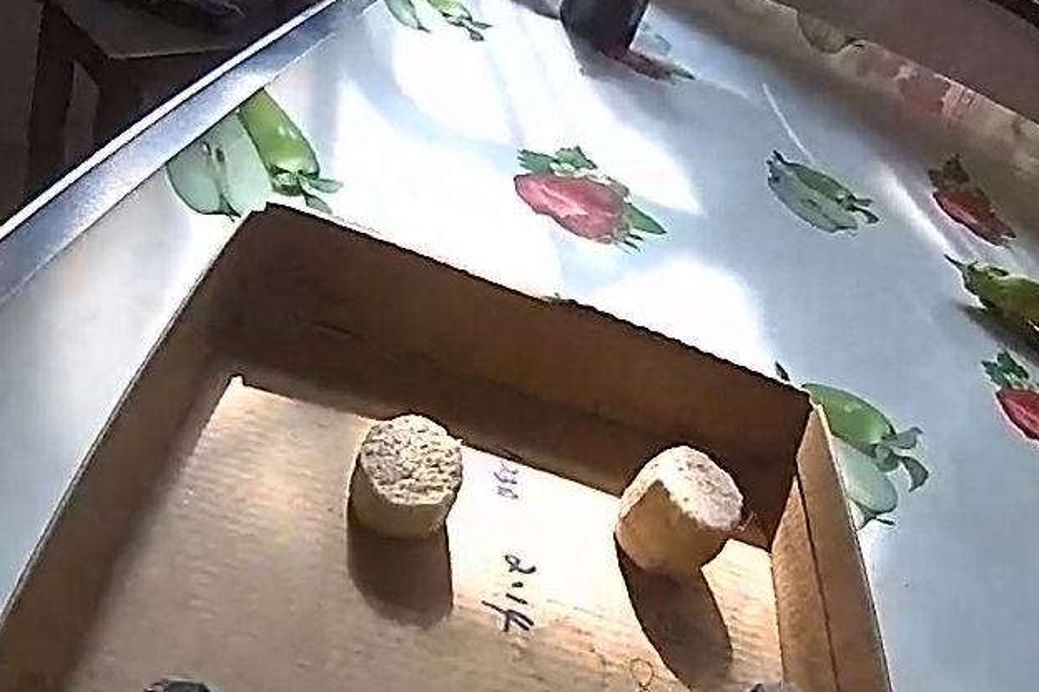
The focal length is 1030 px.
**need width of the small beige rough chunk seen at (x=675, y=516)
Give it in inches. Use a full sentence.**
The real-world width of the small beige rough chunk seen at (x=675, y=516) is close to 1.3in.

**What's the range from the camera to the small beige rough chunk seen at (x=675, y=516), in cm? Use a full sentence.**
The small beige rough chunk seen at (x=675, y=516) lies at roughly 29.2cm from the camera.

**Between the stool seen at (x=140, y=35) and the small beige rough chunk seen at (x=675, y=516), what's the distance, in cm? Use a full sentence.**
From the stool seen at (x=140, y=35) to the small beige rough chunk seen at (x=675, y=516) it is 104.0cm.

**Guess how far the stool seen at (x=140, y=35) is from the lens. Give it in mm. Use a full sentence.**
From the lens, the stool seen at (x=140, y=35) is about 1088mm away.

